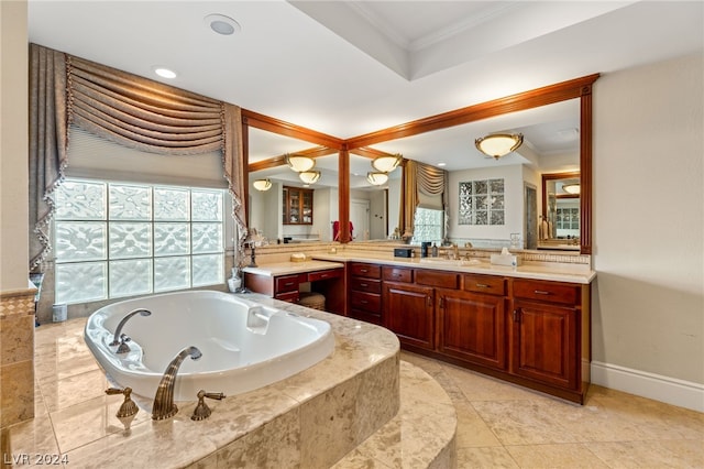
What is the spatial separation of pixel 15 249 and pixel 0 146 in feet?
1.08

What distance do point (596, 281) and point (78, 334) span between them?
12.0ft

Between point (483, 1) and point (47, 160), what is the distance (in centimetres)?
300

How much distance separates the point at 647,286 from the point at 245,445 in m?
2.85

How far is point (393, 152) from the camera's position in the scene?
3.89 m

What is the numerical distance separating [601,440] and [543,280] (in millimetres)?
968

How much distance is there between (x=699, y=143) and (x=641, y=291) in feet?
3.51

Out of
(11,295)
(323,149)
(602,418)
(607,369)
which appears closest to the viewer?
(11,295)

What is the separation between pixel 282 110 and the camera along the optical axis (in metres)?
3.21

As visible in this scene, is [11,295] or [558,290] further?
[558,290]

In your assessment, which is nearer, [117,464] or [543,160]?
[117,464]

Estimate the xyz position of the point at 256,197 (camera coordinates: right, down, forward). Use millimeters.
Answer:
(-1011, -392, 3375)

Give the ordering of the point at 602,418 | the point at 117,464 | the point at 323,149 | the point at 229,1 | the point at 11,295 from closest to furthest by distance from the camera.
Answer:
the point at 117,464, the point at 11,295, the point at 229,1, the point at 602,418, the point at 323,149

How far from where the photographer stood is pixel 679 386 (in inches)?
86.0

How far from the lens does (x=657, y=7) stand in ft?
5.63

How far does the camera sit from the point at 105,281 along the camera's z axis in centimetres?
246

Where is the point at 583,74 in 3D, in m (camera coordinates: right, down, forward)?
(1.78, -1.23, 2.44)

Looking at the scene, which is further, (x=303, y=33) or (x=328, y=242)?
(x=328, y=242)

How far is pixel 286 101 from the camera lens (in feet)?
9.83

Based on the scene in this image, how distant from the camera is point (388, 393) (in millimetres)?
1469

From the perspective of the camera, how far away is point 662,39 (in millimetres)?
2000

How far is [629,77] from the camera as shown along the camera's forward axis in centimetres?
238

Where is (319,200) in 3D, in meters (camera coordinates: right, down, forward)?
(-0.41, -0.43, 4.05)
